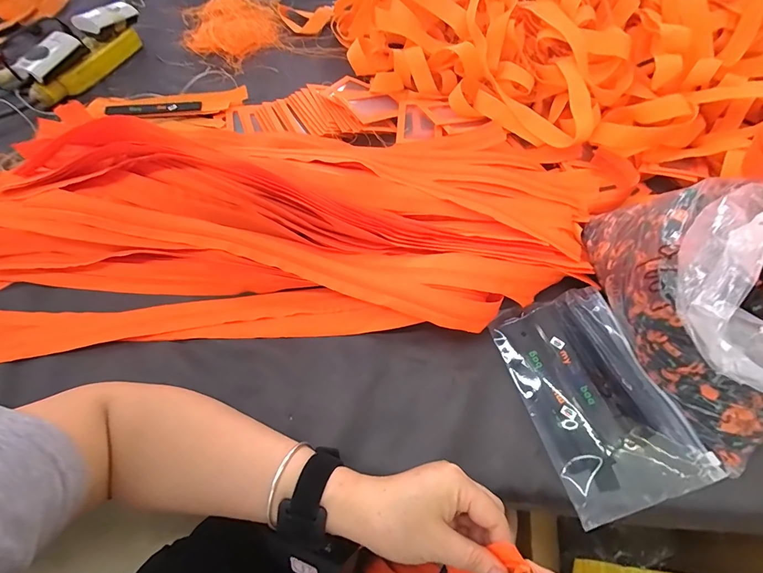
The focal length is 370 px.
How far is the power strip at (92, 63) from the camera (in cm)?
63.0
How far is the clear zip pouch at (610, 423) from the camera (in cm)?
34.9
